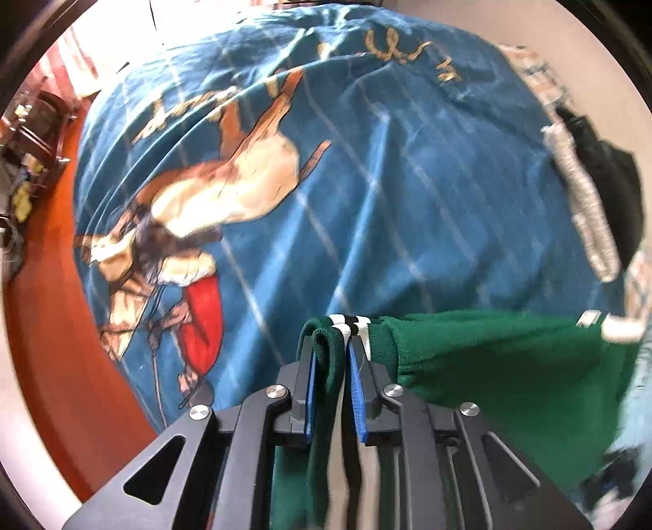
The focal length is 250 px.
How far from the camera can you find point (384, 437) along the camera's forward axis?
65 millimetres

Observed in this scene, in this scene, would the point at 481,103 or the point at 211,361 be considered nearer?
the point at 211,361

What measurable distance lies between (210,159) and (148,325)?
0.146 m

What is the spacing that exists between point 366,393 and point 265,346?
10.2 centimetres

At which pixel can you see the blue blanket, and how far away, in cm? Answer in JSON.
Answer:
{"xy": [408, 184], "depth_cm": 21.5}

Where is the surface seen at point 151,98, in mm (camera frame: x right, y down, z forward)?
(-198, -201, 171)

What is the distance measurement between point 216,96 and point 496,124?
1.216ft

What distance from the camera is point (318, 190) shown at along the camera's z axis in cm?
19.7

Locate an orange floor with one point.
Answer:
(53,326)

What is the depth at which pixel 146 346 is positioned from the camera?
0.502 feet

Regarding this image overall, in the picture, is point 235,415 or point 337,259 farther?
point 337,259

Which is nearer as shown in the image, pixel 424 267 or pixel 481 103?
pixel 424 267

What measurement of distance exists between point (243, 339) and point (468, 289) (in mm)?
190

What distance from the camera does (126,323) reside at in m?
0.153

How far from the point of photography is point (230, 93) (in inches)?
7.57

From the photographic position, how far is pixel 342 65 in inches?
8.87

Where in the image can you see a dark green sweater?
(509,367)

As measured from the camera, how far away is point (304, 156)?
201 mm

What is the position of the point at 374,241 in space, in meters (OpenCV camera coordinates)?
(0.037, -0.027, 0.195)

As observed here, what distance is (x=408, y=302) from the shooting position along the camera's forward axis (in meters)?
0.188
